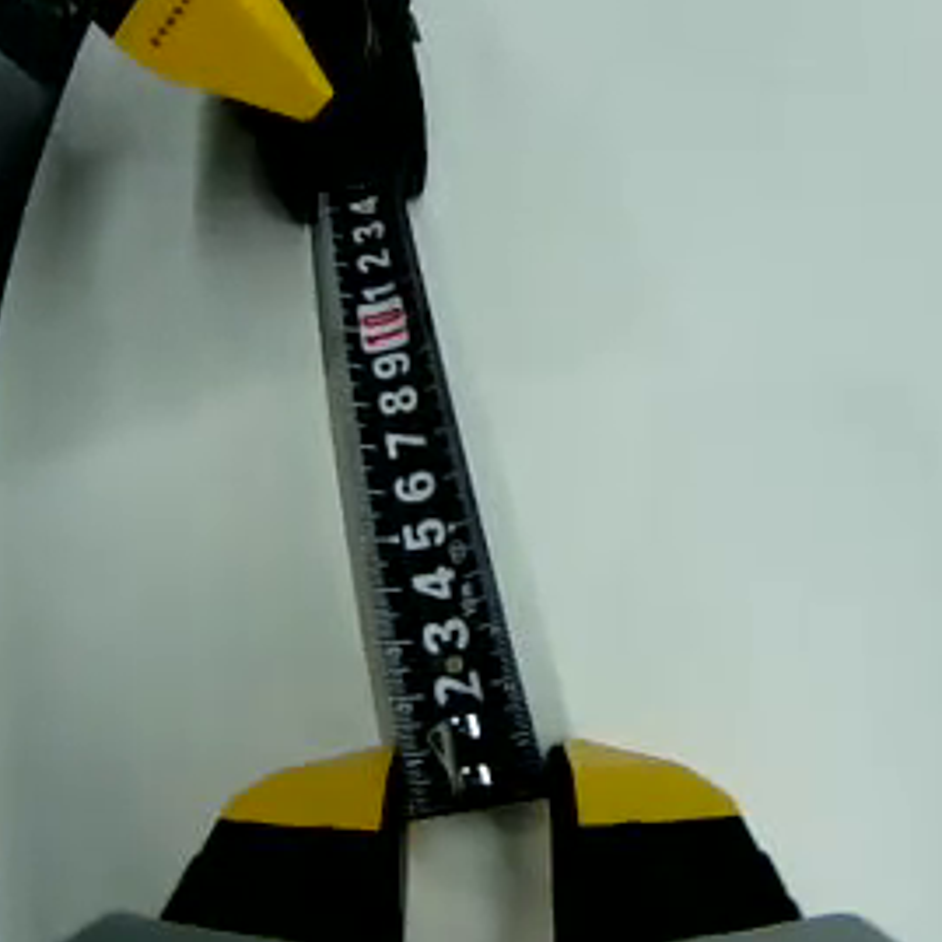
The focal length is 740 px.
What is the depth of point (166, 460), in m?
0.163
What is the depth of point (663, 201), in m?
0.191
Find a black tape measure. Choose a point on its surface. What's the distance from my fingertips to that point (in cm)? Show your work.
Where the fingertips would meet: pixel (507, 739), depth: about 12.5 cm
Black tape measure: pixel (439, 635), depth: about 12.1 cm
Ahead = object depth - fingertip depth = 12.1 - 12.5 = -0.4 cm
Right of the fingertips: about -1.2 cm
Down from the fingertips: about -2.2 cm
Straight-line distance = sqrt(ahead^2 + right^2 + down^2) = sqrt((-0.4)^2 + (-1.2)^2 + (-2.2)^2) = 2.5 cm
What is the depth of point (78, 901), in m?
0.112
